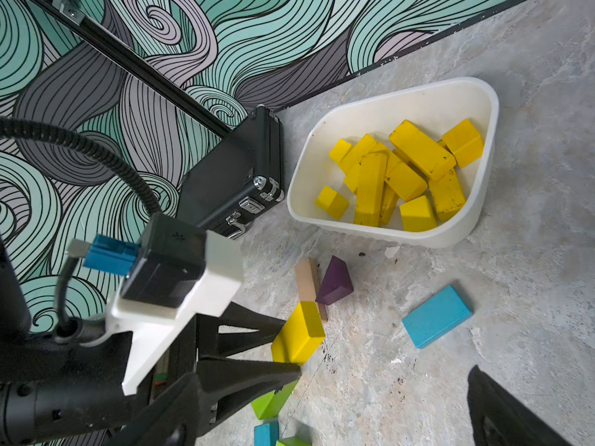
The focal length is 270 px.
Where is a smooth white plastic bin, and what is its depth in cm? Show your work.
Pixel: (438, 104)
Edges: (380, 239), (404, 90)
Span in the image = sqrt((404 - 380)^2 + (239 - 90)^2) = 151 px
Physical span: about 17.0 cm
Depth = focal length * physical span / span in the image = 270 * 17.0 / 151 = 30.4 cm
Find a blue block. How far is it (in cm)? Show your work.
Pixel: (443, 311)
Edges: (409, 335), (461, 299)
Span in the image = sqrt((461 - 409)^2 + (335 - 299)^2) = 63 px
Physical span: about 5.8 cm
Depth = focal length * physical span / span in the image = 270 * 5.8 / 63 = 24.9 cm
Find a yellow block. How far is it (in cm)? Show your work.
Pixel: (301, 336)
Edges: (284, 324), (317, 348)
Span in the image = sqrt((317 - 284)^2 + (348 - 324)^2) = 41 px
Physical span: about 3.2 cm
Depth = focal length * physical span / span in the image = 270 * 3.2 / 41 = 21.1 cm
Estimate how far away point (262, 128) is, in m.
0.51
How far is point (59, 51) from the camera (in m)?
0.54
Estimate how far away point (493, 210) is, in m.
0.27
